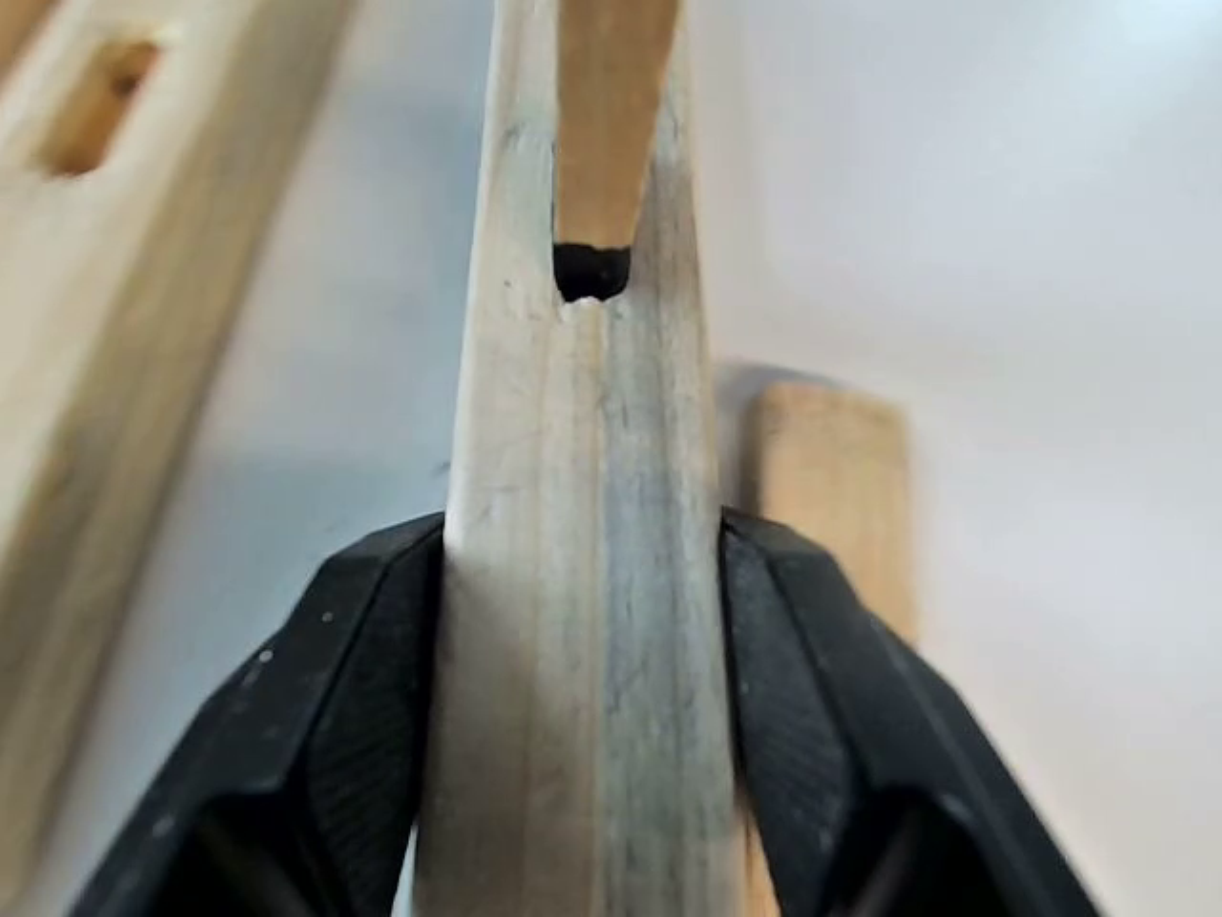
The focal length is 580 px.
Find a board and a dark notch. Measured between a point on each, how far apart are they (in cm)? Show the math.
Board: at (579, 774), depth ≈ 7.4 cm
Dark notch: at (587, 272), depth ≈ 9.3 cm
Gap in the image plane ≈ 7.1 cm
Depth gap = 9.3 - 7.4 = 1.9 cm
Distance = sqrt(gap in the image plane^2 + depth gap^2) = sqrt(7.1^2 + 1.9^2) = 7.3 cm
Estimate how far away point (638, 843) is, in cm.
7.1
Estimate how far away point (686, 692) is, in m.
0.078
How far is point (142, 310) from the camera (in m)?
0.098
